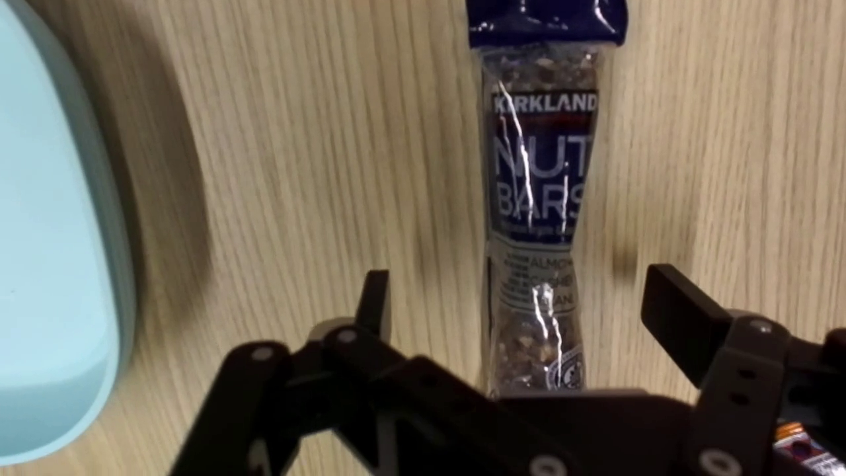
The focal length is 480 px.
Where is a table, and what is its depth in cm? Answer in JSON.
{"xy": [311, 146], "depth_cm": 16.7}
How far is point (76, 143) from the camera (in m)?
0.141
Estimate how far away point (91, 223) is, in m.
0.146
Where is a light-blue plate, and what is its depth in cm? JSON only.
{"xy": [53, 219], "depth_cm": 17.9}
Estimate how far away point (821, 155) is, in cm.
16.1
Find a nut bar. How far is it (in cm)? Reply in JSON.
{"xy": [538, 179], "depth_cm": 14.4}
